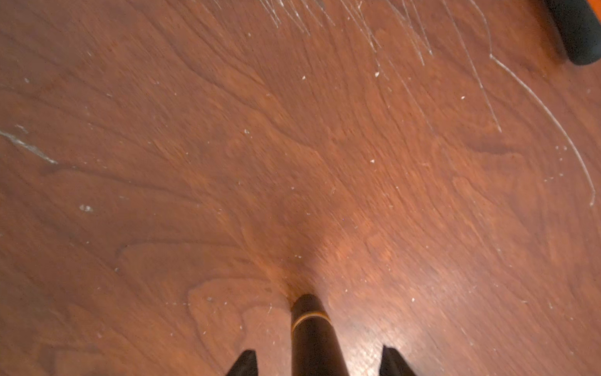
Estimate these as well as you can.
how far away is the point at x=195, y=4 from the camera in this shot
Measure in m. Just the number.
0.153
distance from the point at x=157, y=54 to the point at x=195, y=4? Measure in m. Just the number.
0.032
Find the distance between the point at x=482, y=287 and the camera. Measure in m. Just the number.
0.153
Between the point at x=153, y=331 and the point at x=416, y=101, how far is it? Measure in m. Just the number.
0.194
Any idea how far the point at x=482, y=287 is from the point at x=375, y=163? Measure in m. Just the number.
0.103
